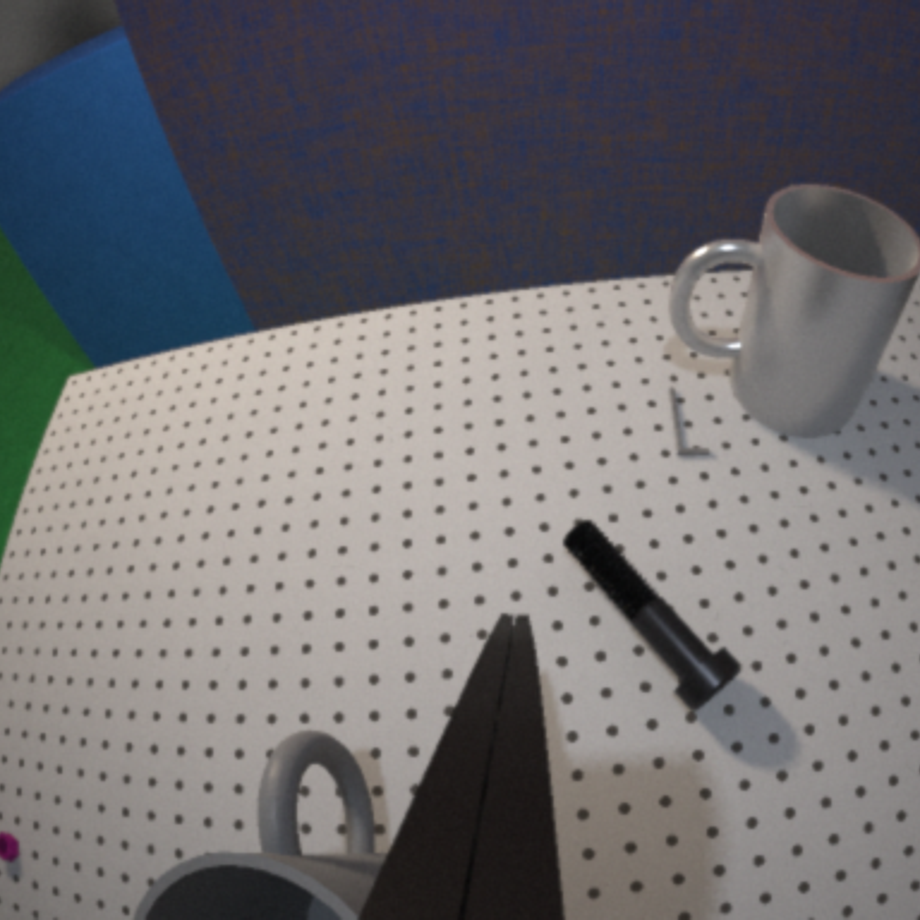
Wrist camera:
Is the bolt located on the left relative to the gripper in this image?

No

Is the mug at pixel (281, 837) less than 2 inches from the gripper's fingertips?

No

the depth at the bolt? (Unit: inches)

Roughly 8.5 inches

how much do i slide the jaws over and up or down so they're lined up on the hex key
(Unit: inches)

2.6 inches right / 1.2 inches up

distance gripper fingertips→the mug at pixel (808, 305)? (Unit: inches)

Roughly 6.7 inches

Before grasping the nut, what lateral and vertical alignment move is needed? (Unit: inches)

9.9 inches left / 5.7 inches down

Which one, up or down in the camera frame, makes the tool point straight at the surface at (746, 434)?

Up

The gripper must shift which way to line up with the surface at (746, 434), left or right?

Right

